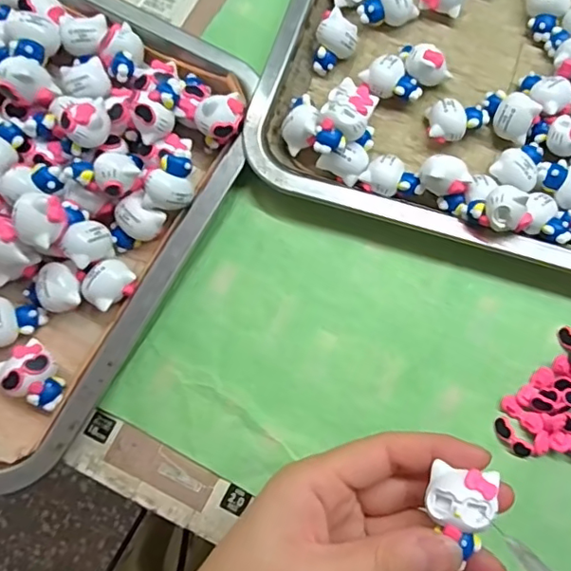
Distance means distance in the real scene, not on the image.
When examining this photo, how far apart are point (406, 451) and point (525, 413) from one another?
0.101 m

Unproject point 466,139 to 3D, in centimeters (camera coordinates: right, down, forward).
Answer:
(10.6, -8.5, 30.7)

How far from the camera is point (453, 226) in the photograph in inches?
11.23

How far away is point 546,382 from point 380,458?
0.119 m

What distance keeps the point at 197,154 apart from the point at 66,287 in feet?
0.326

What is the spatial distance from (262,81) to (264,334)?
143mm

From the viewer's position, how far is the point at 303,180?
298 millimetres

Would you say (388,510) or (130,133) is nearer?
(388,510)

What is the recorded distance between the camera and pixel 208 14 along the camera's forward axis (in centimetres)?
35.9

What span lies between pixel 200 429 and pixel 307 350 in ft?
0.222

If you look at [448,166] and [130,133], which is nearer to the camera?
[448,166]

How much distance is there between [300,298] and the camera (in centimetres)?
30.7

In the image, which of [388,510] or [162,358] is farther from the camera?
[162,358]

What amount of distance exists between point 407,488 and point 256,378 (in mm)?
113

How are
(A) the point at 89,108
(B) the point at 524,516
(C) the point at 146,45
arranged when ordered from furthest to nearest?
(C) the point at 146,45, (A) the point at 89,108, (B) the point at 524,516

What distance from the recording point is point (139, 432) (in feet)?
1.001

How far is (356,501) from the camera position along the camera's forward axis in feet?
0.688

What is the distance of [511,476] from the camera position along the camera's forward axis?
10.35 inches

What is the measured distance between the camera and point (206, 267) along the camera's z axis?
0.320 metres

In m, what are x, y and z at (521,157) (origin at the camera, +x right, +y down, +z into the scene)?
(0.126, -0.068, 0.277)

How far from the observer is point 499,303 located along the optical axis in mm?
283

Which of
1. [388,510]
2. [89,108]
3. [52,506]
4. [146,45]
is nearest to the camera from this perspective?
[388,510]

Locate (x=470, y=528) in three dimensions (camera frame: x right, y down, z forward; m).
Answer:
(0.064, 0.084, 0.181)
